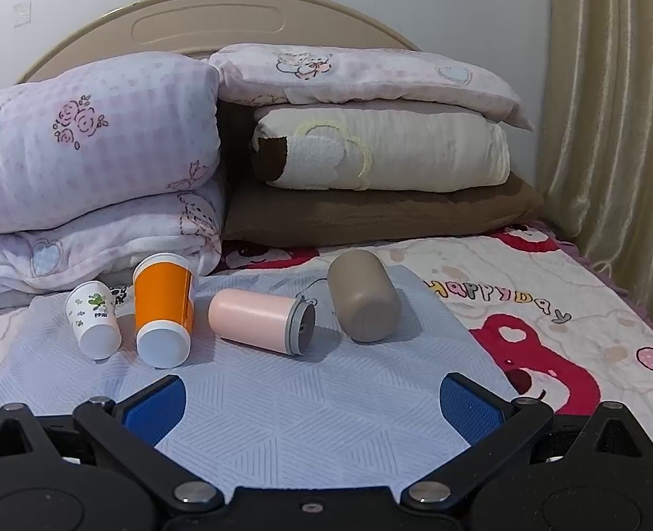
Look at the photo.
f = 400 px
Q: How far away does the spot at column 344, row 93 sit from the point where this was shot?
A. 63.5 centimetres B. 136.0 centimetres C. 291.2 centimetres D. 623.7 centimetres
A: A. 63.5 centimetres
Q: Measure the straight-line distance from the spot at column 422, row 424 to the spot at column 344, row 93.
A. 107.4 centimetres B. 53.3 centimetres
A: B. 53.3 centimetres
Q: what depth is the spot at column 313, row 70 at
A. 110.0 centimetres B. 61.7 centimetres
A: B. 61.7 centimetres
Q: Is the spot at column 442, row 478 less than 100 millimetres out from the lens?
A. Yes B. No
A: A. Yes
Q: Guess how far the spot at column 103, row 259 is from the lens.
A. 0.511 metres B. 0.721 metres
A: A. 0.511 metres
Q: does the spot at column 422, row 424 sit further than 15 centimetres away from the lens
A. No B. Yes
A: B. Yes
